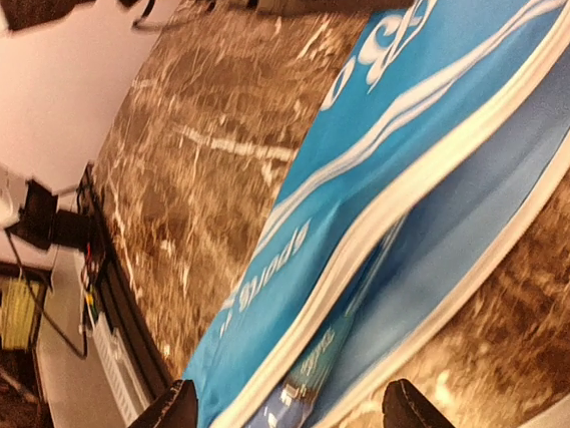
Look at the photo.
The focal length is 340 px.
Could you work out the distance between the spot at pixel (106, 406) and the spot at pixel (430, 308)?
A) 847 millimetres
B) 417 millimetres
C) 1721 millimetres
B
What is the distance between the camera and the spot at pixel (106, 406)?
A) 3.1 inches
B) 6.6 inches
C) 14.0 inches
C
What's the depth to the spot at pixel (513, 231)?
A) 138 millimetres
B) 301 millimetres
A
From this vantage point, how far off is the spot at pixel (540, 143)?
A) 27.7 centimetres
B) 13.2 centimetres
B
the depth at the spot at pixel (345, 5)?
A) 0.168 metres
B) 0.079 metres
A
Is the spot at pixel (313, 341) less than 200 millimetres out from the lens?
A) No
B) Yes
B
